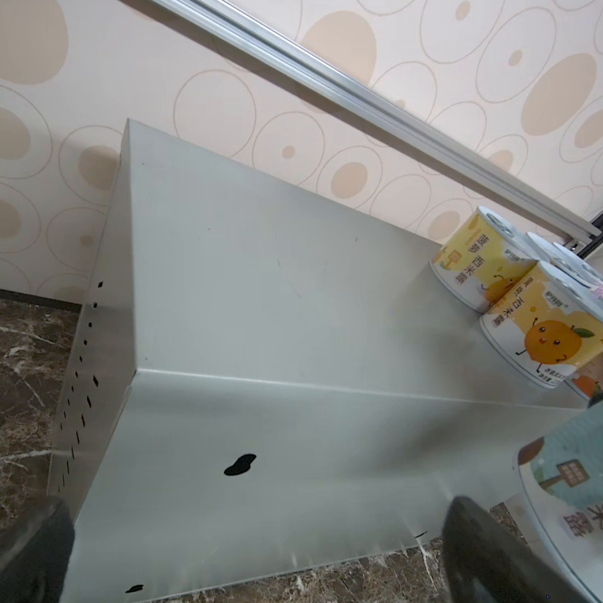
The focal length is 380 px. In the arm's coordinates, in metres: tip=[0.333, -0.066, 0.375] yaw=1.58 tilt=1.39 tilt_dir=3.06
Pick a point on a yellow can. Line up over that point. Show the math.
Yellow can: pixel (550, 325)
Going straight down, the gripper lands: below the picture
Error right in the picture ~ 0.238 m
Error up in the picture ~ 0.165 m
Picture right, in the arm's axes = (cos(yaw), sin(yaw)) = (cos(1.58), sin(1.58)) = (-0.009, 1.000)
Picture up, in the arm's axes = (-sin(yaw), cos(yaw)) = (-1.000, -0.009)
Move = error right * picture right + error up * picture up = 0.238 * (-0.009, 1.000) + 0.165 * (-1.000, -0.009) = (-0.167, 0.237) m
Target = tip + move = (0.333, -0.066) + (-0.167, 0.237) = (0.166, 0.171) m
Distance to move = sqrt((-0.167)**2 + 0.237**2) = 0.290 m
Already lined up (within 0.02 m)? 0.290 >= 0.02, so no
